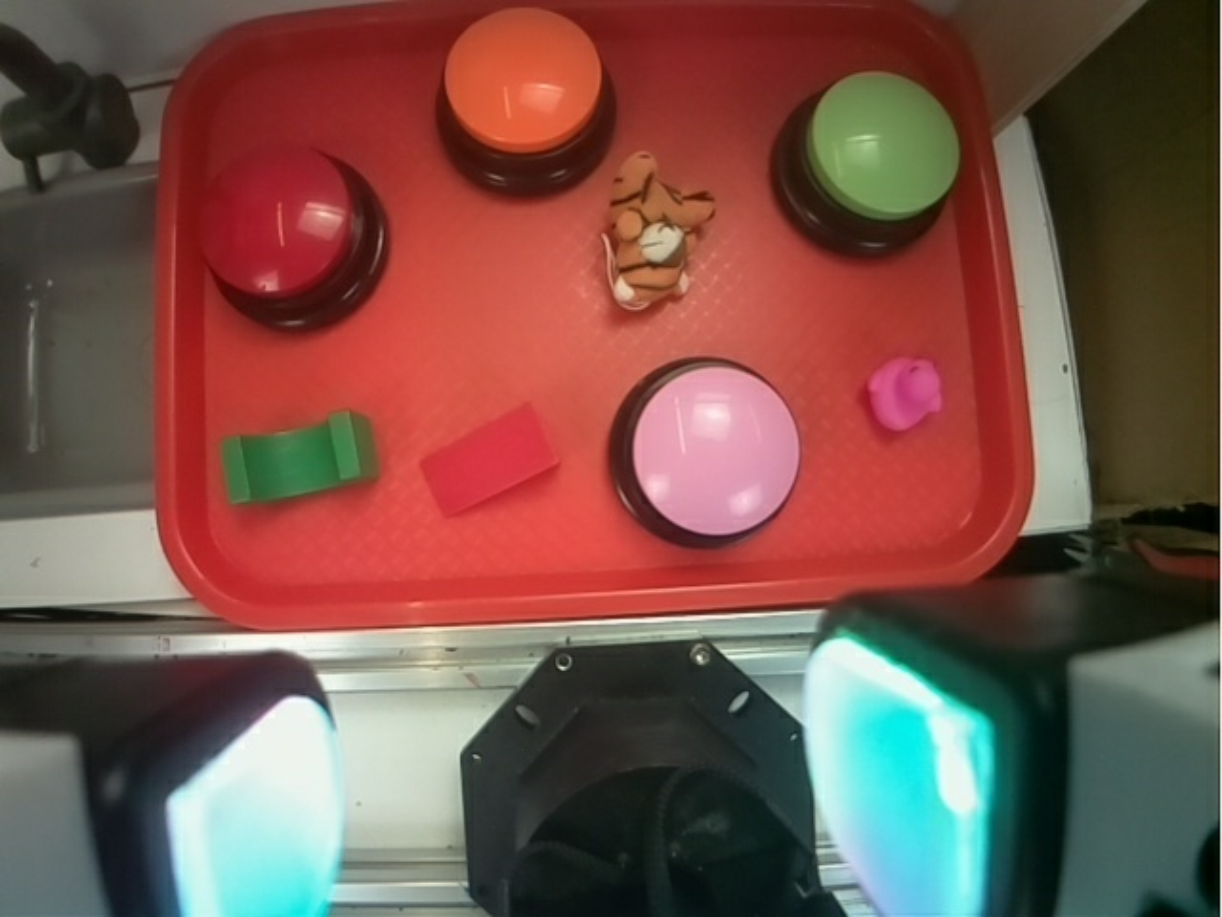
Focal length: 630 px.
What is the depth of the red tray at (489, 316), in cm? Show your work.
Actual size ≈ 39.8 cm
Edge pixels: (159, 321), (1012, 293)
Apparent size = √((1012 - 159)² + (321 - 293)²) = 853 px
Depth = focal length × actual size / apparent size = 630 × 39.8 / 853 = 29.4 cm
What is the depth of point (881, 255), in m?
0.294
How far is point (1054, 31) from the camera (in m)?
0.244
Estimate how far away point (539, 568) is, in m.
0.289
